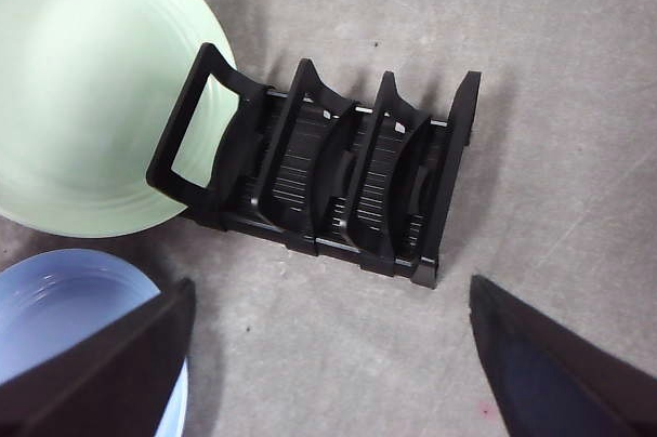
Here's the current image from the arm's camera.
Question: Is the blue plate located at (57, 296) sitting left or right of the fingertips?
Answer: left

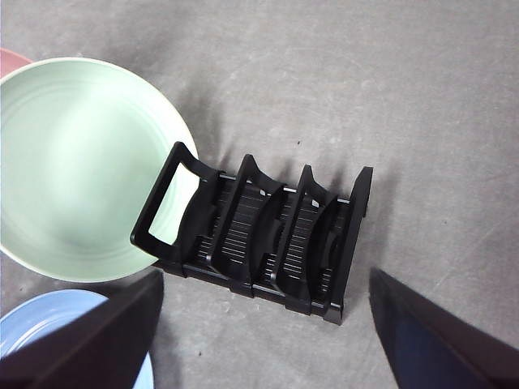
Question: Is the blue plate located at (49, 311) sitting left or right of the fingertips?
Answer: left

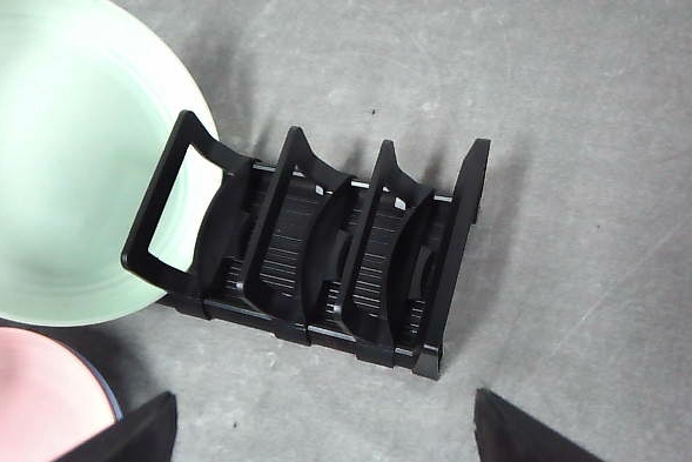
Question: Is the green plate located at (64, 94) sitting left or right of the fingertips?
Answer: left

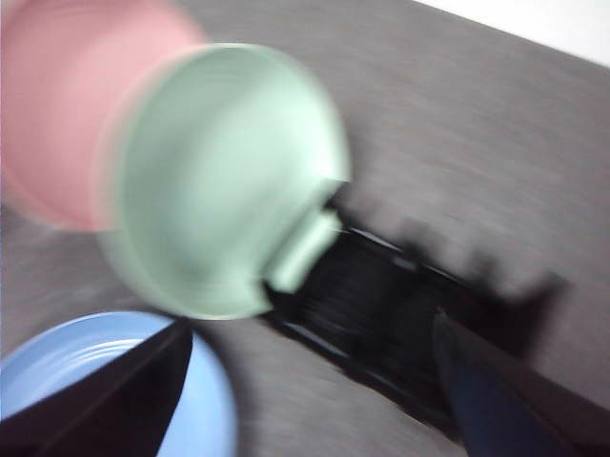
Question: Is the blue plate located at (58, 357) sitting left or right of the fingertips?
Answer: left

